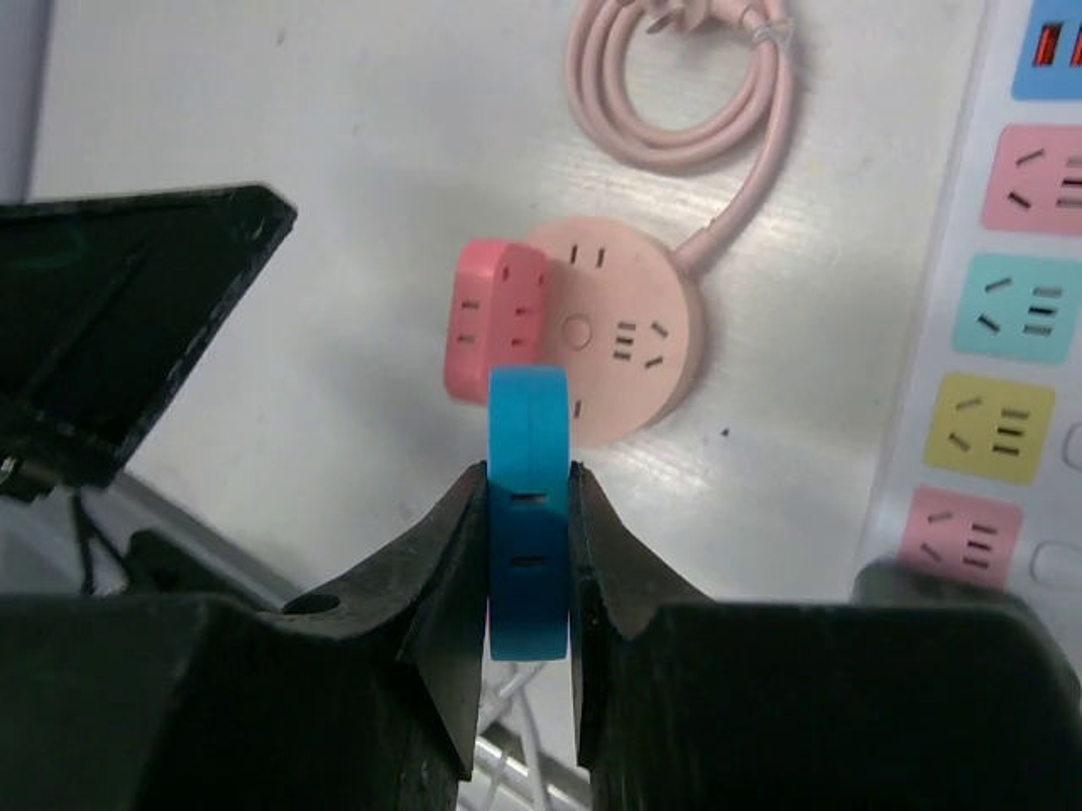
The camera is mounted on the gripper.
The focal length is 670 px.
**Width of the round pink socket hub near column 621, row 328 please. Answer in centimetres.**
6.9 cm

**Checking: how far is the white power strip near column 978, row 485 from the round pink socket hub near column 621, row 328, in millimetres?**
144 mm

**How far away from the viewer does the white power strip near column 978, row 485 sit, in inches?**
9.1 in

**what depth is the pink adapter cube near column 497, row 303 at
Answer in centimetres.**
24.7 cm

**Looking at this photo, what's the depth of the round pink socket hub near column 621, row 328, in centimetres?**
28.1 cm

